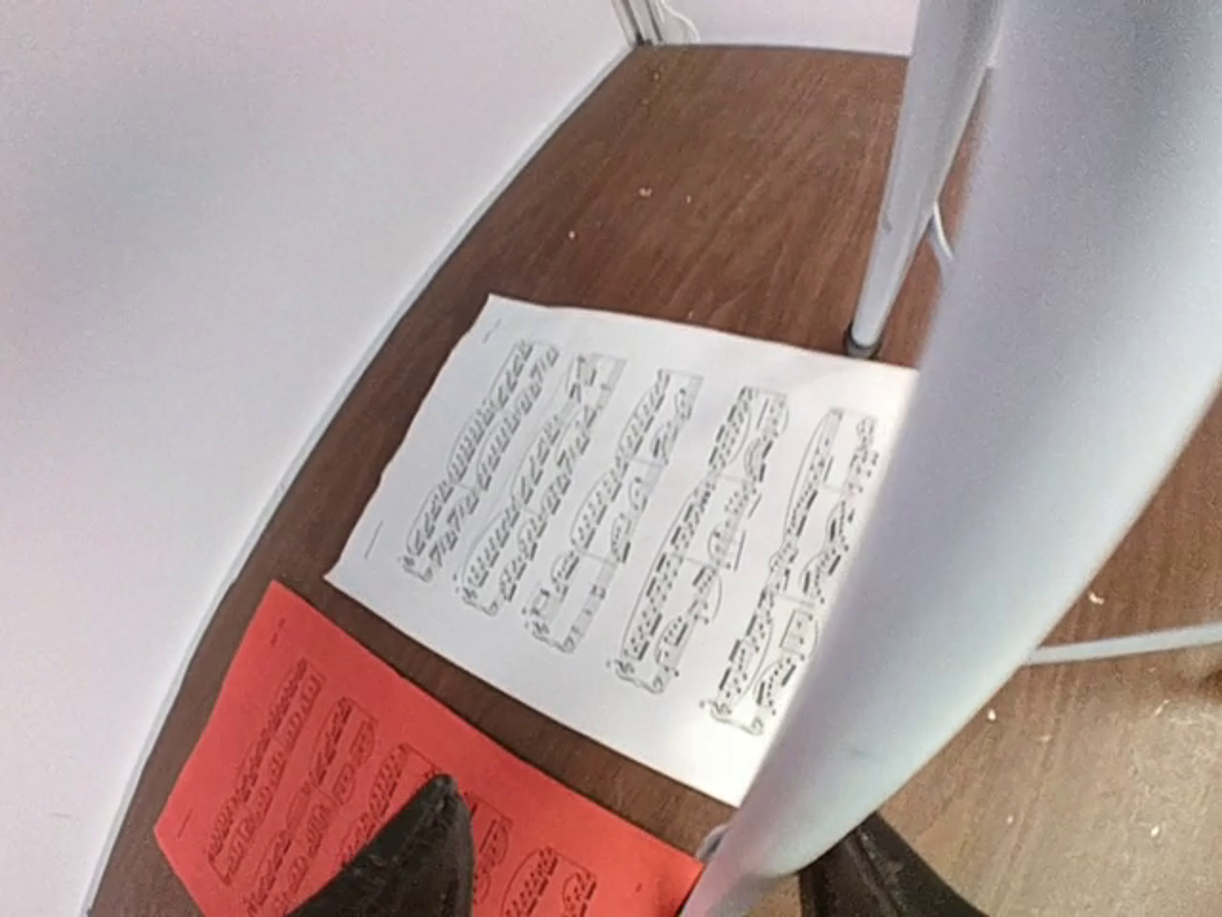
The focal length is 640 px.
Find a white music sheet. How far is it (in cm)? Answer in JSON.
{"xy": [617, 511], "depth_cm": 30.8}
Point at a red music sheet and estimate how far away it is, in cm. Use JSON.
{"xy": [319, 740], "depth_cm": 30.3}
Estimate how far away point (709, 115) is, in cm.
43.6
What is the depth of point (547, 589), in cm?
30.3
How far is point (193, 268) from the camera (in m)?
0.321
